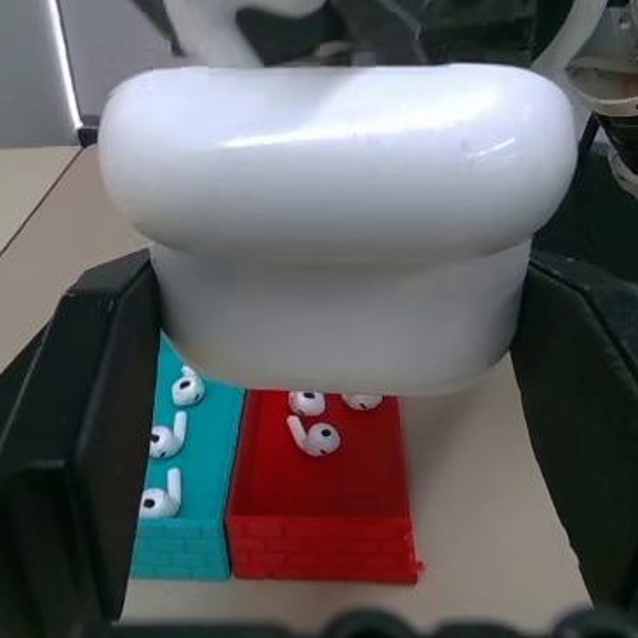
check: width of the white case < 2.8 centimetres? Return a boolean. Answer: false
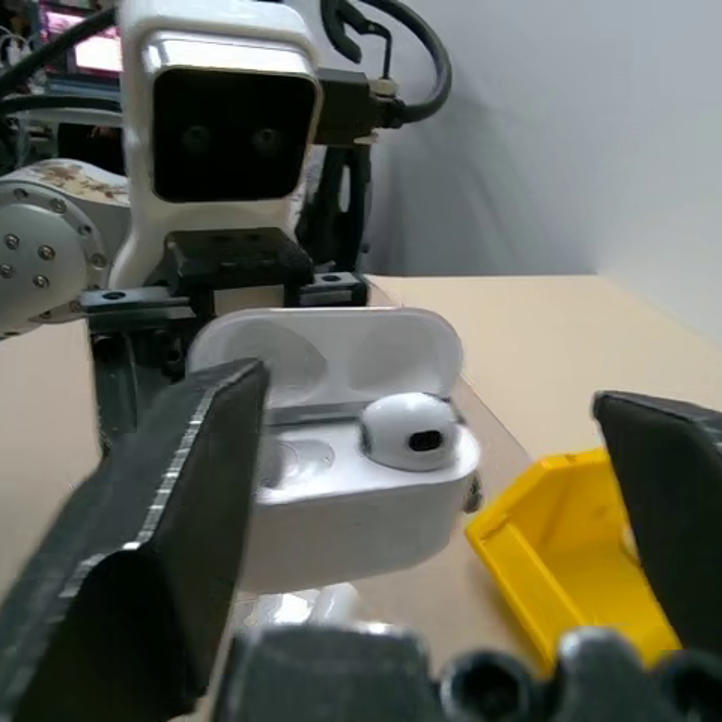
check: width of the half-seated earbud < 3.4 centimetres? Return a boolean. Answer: true
